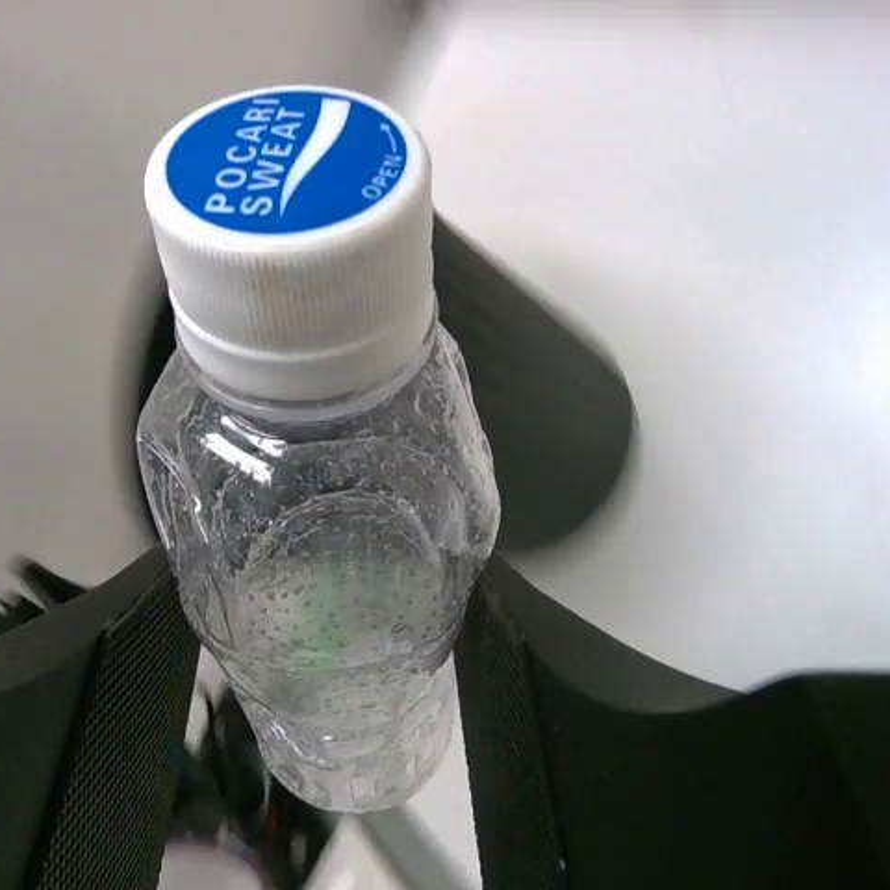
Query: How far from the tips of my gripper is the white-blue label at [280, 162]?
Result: Around 0.091 meters to the white-blue label at [280, 162].
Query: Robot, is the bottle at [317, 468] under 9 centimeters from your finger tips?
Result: yes
